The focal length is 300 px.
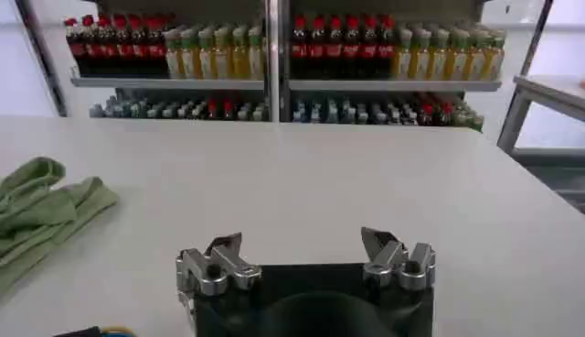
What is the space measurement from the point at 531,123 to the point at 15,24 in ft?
10.833

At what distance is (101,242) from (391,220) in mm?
335

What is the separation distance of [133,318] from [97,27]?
1458 mm

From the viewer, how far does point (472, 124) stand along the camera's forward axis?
4.401 ft

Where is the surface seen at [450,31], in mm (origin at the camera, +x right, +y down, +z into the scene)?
(634, -586, 1236)

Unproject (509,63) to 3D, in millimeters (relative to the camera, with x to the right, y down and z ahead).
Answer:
(1163, -601, 1632)

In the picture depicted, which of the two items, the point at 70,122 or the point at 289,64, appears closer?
the point at 70,122

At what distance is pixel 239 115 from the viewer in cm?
139.3

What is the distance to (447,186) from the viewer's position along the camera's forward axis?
0.438 metres

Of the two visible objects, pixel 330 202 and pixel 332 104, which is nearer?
pixel 330 202

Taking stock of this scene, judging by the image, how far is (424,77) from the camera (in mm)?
1283

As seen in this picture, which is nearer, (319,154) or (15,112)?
(319,154)

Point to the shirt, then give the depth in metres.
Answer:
(41, 206), 0.352 metres

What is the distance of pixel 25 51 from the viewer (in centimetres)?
192.3

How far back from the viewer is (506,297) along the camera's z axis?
27.2 centimetres

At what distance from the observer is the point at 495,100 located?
1723 millimetres

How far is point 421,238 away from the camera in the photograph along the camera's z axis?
1.117 ft

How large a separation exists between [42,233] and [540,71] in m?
2.365
